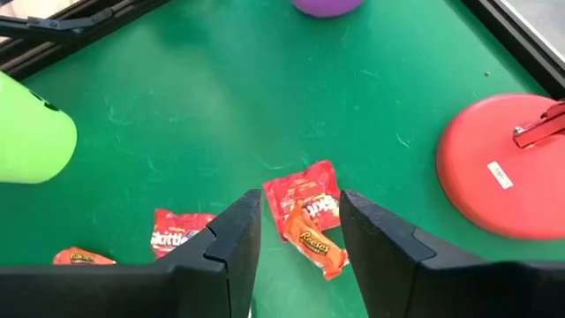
(1) Compared with the red packet at (175, 228), which side edge of the frame is the orange packet at (303, 234) closer to, left or right?
Solution: right
(2) To place a cup beside the red packet at (175, 228) on the side away from the orange-red candy pack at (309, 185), should it go right or left of the red packet at (175, 228) in the image?
Solution: left
(3) Using the usual image convention with the origin at the top-left corner, which has a smaller row index: the orange-red candy pack or the orange packet at (303, 234)?
Solution: the orange-red candy pack
(4) In OpenGL-style texture coordinates with v = 0 at the bottom of the image, which has the greater v, the orange packet at (303, 234) or the orange-red candy pack?
Solution: the orange-red candy pack
